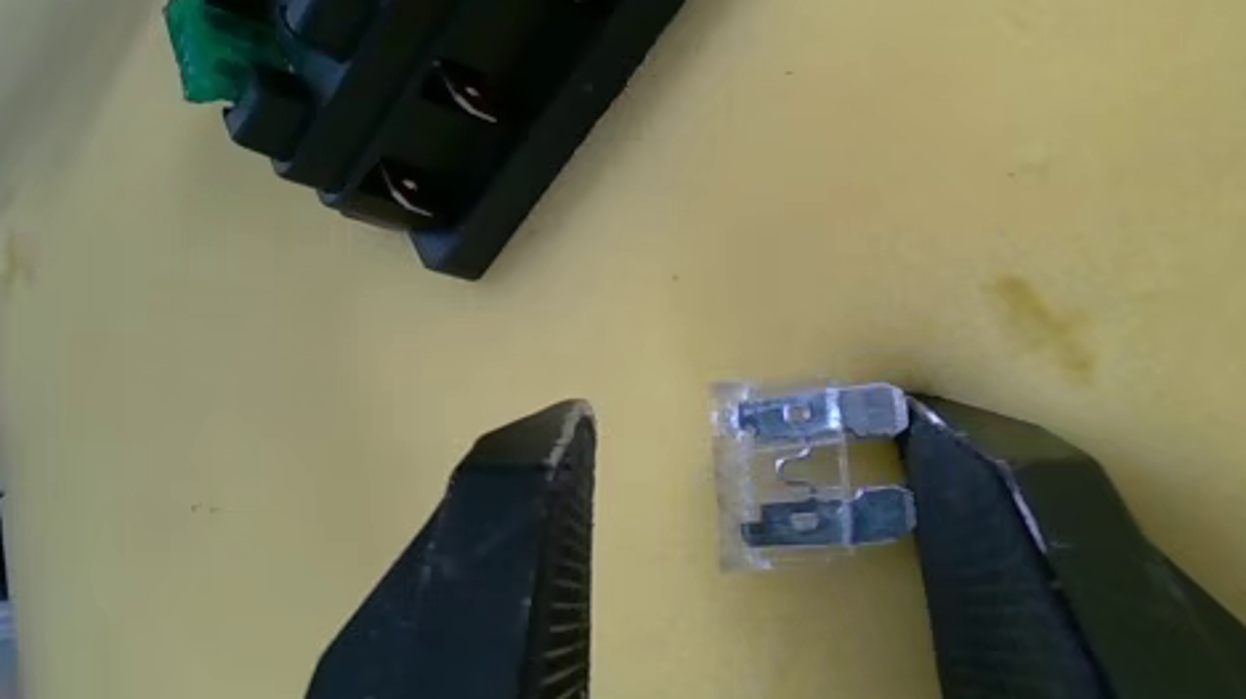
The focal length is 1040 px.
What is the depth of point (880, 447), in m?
0.098
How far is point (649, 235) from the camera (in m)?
0.122
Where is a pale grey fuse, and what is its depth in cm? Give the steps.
Pixel: (803, 474)
Edge pixels: (808, 386), (819, 550)
Apparent size = sqrt((819 - 808)^2 + (550 - 386)^2) = 164 px
True size ≈ 1.5 cm
Distance = focal length * true size / apparent size = 1040 * 1.5 / 164 = 9.5 cm
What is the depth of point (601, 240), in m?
0.127
